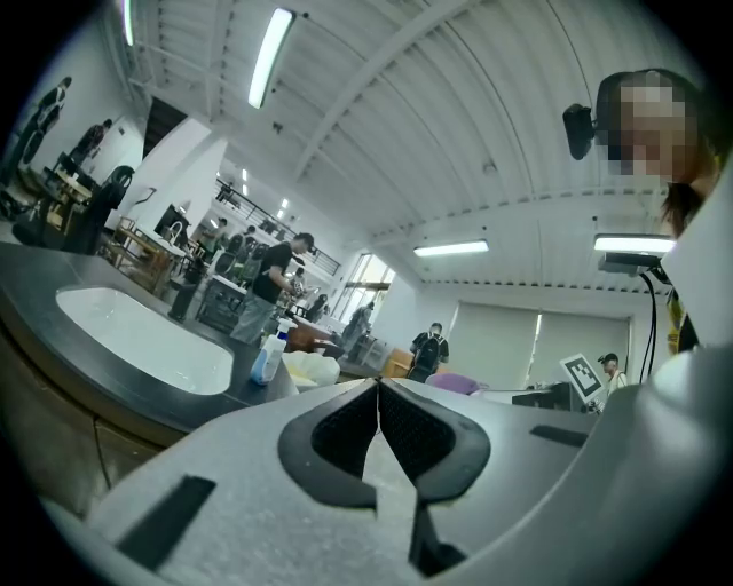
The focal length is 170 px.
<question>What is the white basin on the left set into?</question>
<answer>The white basin is set into a dark countertop.</answer>
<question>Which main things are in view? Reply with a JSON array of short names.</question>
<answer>["gripper jaws", "sink", "dark countertop", "spray bottle", "people", "ceiling lights", "black-and-white marker", "window"]</answer>
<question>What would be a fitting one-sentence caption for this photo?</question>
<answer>A fisheye view from a gripper shows a busy, high-ceilinged workspace with several people standing around.</answer>
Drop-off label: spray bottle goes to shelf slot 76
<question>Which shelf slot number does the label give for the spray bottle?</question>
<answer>The label gives shelf slot 76 for the spray bottle.</answer>
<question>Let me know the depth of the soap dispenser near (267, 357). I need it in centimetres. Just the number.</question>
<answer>36</answer>
